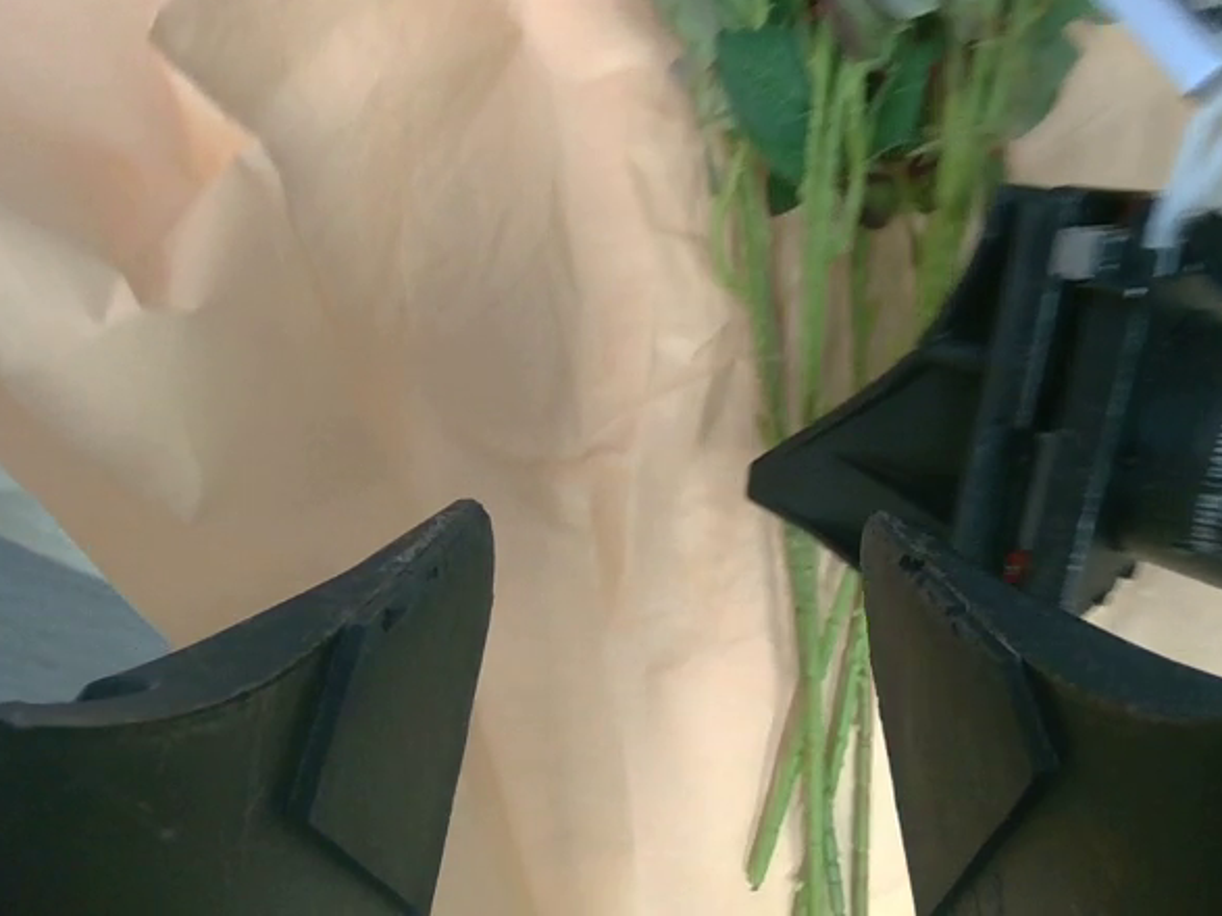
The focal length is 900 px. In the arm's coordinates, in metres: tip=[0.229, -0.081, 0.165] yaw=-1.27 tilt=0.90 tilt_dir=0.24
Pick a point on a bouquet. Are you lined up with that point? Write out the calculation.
Bouquet: at (879, 53)
Going straight down, the gripper lands at: (640, 488)
Error right in the picture ≈ 0.067 m
Error up in the picture ≈ 0.128 m
Picture right, in the arm's axes = (cos(yaw), sin(yaw)) = (cos(-1.27), sin(-1.27)) = (0.296, -0.955)
Picture up, in the arm's axes = (-sin(yaw), cos(yaw)) = (0.955, 0.296)
Move = error right * picture right + error up * picture up = 0.067 * (0.296, -0.955) + 0.128 * (0.955, 0.296) = (0.142, -0.026) m
New position = tip + move = (0.229, -0.081) + (0.142, -0.026) = (0.371, -0.107) m
Length of the move = sqrt(0.142^2 + (-0.026)^2) = 0.144 m
Lined up (within 0.02 m)? 0.144 >= 0.02, so no
